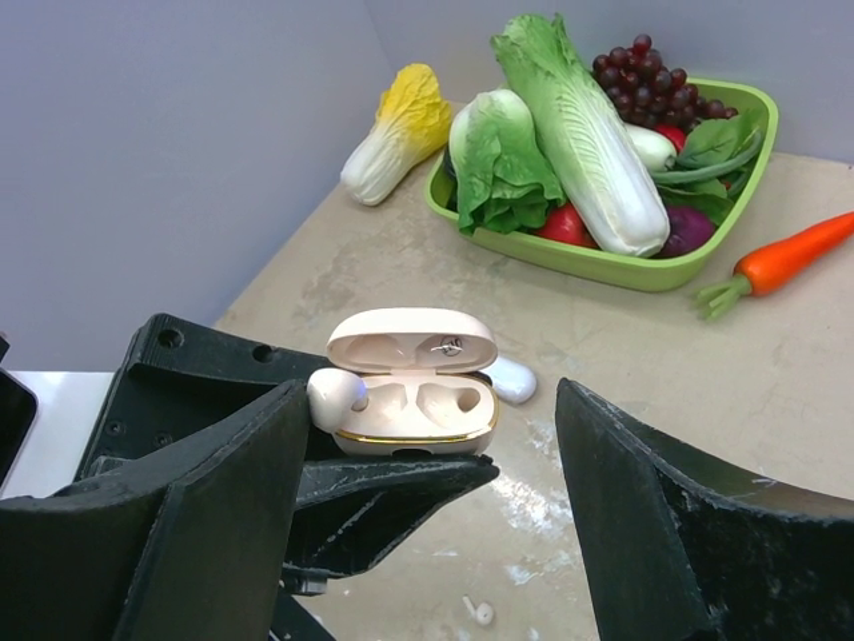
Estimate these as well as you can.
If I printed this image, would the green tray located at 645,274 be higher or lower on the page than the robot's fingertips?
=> higher
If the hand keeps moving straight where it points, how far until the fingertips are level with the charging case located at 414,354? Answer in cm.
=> about 2.0 cm
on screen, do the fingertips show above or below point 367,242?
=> below
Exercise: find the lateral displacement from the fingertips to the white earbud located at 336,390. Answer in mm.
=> left 28 mm
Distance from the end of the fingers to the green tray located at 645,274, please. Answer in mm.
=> about 426 mm
